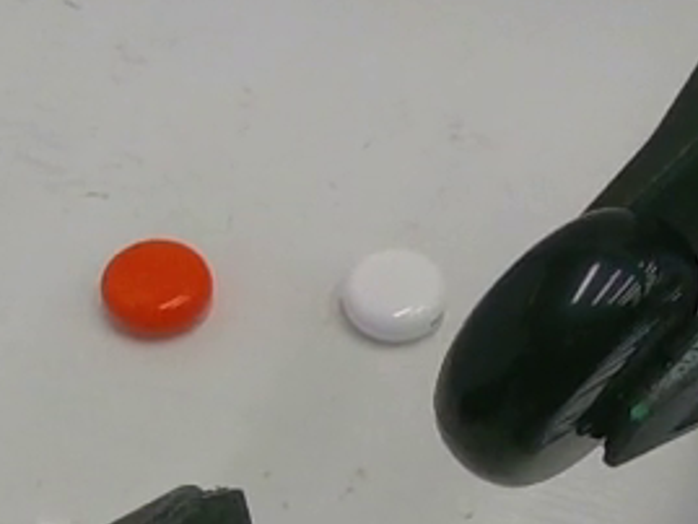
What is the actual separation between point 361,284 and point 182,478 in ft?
0.40

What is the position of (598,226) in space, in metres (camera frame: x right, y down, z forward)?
(0.037, -0.005, 0.151)

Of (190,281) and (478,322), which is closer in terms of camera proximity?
(478,322)

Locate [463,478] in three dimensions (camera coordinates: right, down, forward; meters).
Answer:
(0.050, 0.095, 0.437)

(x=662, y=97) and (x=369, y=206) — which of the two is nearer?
(x=369, y=206)

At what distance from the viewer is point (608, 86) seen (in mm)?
598

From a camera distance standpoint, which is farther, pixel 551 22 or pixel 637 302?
pixel 551 22

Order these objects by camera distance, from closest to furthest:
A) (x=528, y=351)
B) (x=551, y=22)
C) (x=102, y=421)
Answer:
(x=528, y=351), (x=102, y=421), (x=551, y=22)

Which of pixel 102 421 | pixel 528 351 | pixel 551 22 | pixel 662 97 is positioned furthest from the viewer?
pixel 551 22

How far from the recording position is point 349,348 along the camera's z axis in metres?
0.48

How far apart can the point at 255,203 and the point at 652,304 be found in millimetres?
406

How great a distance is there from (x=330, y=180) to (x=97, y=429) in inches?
7.02

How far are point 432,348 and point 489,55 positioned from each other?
0.21m

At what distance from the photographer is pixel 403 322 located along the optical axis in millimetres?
475

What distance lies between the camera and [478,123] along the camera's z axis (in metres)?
0.58

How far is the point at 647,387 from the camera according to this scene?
0.15 meters

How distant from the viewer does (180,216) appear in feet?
1.75

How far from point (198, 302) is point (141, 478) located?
86mm

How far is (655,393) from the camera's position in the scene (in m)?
0.15

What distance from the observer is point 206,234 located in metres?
0.53

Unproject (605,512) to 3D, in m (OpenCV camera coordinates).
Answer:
(0.111, 0.109, 0.425)

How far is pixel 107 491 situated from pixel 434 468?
5.39 inches

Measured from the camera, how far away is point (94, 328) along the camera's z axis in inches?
19.35
